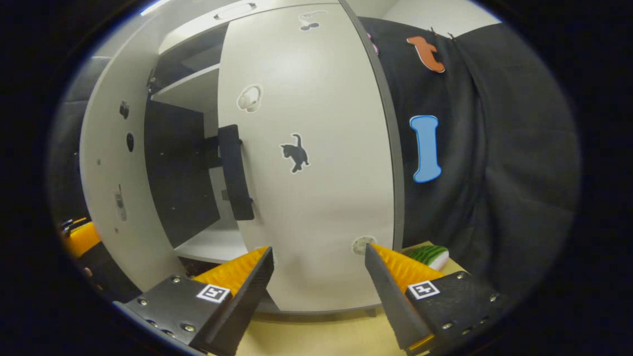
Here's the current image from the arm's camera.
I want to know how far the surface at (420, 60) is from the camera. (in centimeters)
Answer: That's 49 centimeters.
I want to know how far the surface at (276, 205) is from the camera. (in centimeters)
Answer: That's 25 centimeters.
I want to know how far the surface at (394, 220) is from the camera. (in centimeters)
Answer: That's 25 centimeters.
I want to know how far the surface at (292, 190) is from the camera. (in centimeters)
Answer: That's 25 centimeters.
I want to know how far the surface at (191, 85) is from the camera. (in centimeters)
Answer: That's 28 centimeters.
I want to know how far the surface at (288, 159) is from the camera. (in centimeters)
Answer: That's 24 centimeters.
